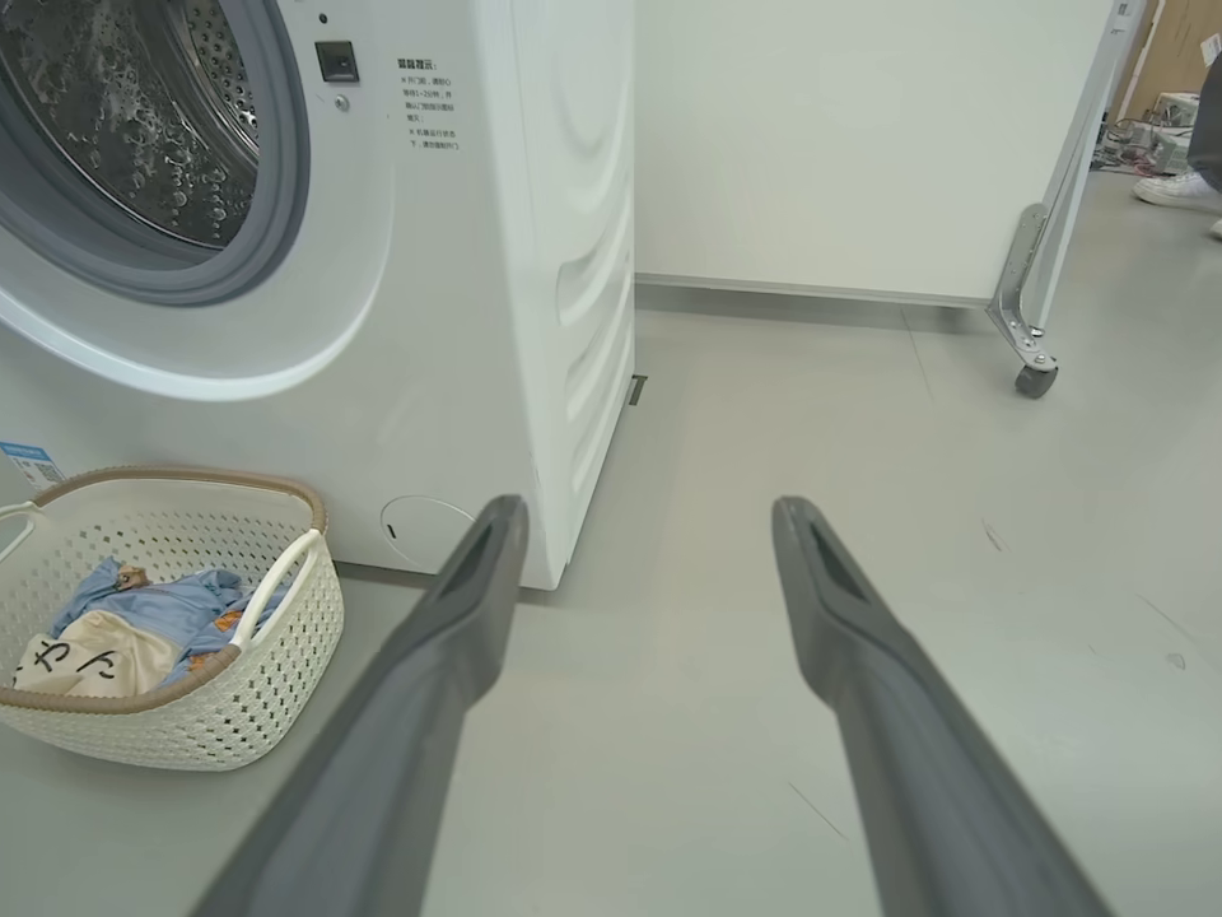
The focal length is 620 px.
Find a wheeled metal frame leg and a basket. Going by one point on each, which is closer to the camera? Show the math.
Wheeled metal frame leg: at (1035, 380), depth ≈ 91.5 cm
Basket: at (186, 520), depth ≈ 60.6 cm
Depths: 60.6 < 91.5
Closer to the camera: basket
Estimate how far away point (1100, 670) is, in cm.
57.3
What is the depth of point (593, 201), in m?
0.606
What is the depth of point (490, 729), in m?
0.541
